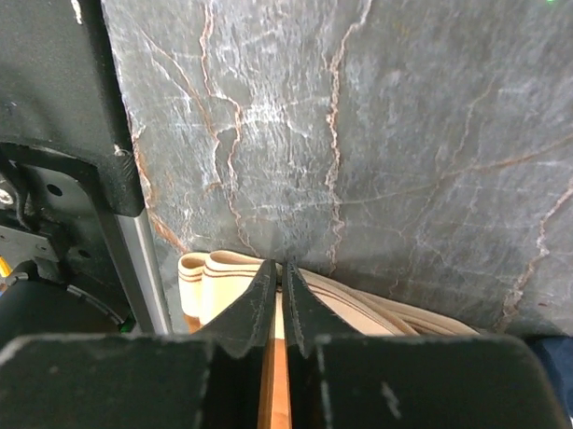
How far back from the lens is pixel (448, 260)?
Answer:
Roughly 5.2 inches
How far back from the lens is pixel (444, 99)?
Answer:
Roughly 3.6 inches
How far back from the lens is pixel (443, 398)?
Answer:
Roughly 1.2 inches
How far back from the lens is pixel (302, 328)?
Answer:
Roughly 3.2 inches
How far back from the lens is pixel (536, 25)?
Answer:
Roughly 3.1 inches
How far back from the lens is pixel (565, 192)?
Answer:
Roughly 4.1 inches
